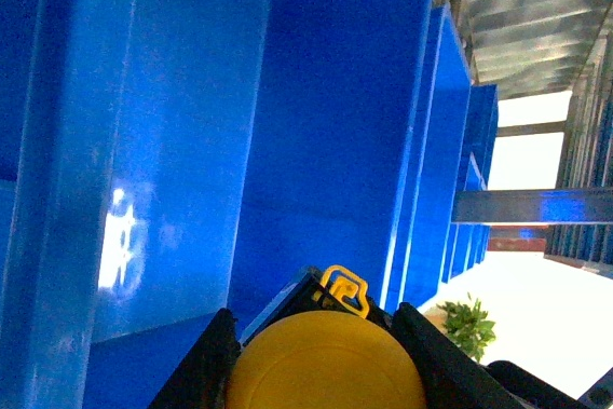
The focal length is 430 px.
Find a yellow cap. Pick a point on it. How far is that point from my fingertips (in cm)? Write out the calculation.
Where the fingertips would meet: pixel (304, 317), depth ≈ 10.2 cm
Yellow cap: pixel (328, 397), depth ≈ 7.5 cm
Forward = object depth − fingertip depth = 7.5 − 10.2 = -2.7 cm
Right of the fingertips ≈ 0.2 cm
Down from the fingertips ≈ 0.9 cm
Straight-line distance = √(forward² + right² + down²) = √((-2.7)² + 0.2² + 0.9²) = 2.9 cm
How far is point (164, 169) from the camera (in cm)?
38.8
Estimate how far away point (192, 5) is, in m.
0.390
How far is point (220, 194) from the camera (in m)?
0.462
